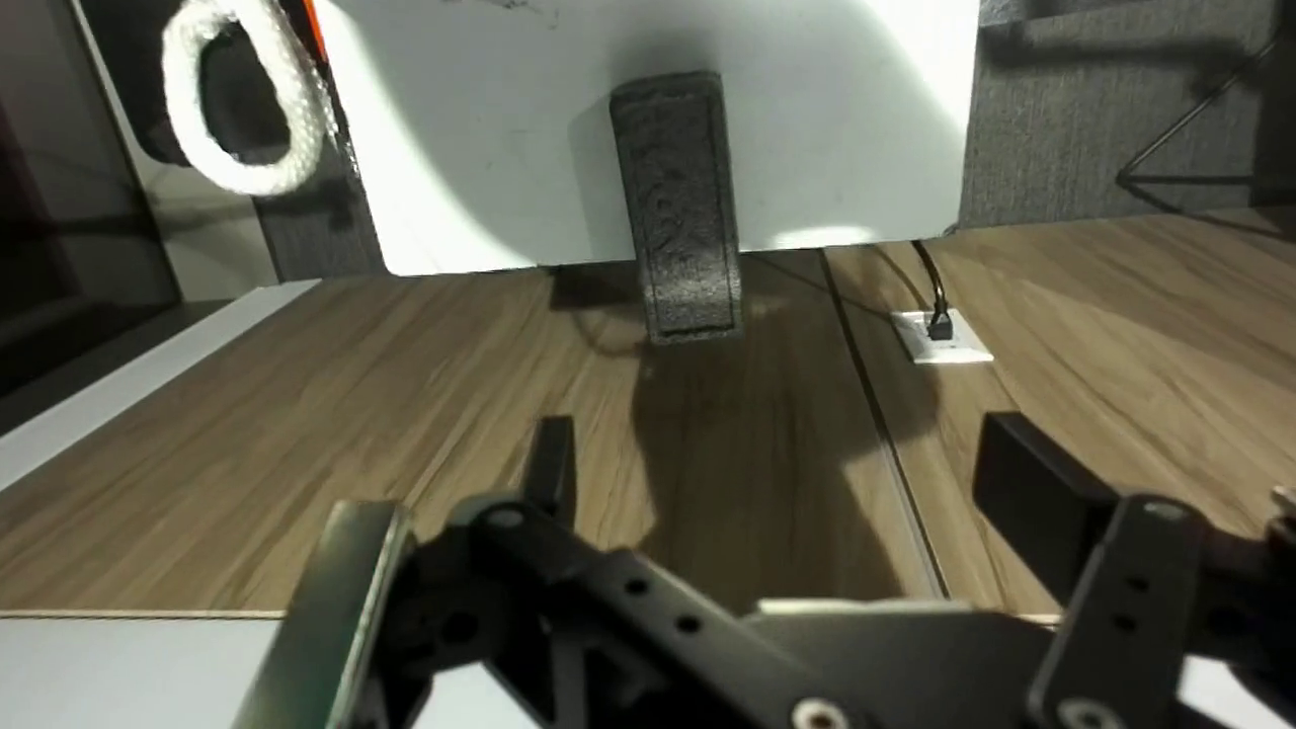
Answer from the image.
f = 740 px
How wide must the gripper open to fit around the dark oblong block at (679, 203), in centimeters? 4.8 centimeters
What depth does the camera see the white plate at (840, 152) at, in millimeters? 350 millimeters
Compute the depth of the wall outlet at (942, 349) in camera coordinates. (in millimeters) 836 millimeters
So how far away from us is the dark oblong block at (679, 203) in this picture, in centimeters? 33.8 centimeters
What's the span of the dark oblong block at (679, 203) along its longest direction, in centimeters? 12.3 centimeters
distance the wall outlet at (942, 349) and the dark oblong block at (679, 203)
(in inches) 23.4 inches
